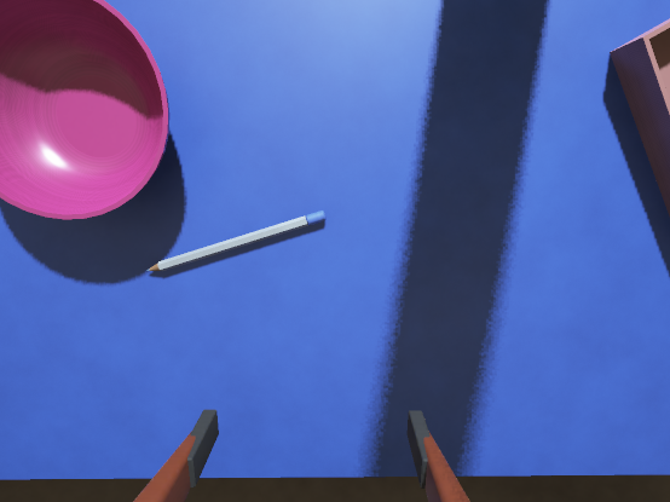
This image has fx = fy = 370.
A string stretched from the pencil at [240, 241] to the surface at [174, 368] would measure 122mm.
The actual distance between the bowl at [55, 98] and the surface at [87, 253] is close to 109mm.
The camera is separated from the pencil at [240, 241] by 273mm.
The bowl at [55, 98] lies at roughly 256mm from the camera.
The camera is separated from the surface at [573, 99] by 265mm.
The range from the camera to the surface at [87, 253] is 280mm.
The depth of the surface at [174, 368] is 299mm.
